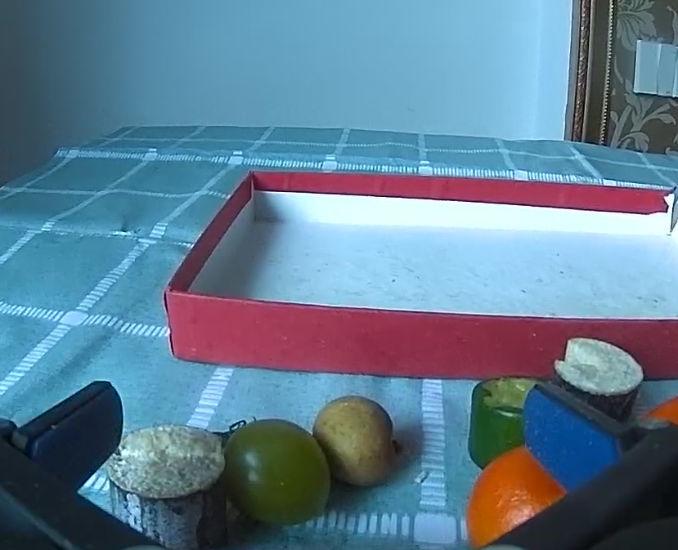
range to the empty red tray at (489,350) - 24.5 cm
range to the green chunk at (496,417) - 19.3 cm
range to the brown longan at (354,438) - 19.1 cm
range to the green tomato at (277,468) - 17.1 cm
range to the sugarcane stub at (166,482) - 15.5 cm
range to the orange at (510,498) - 15.5 cm
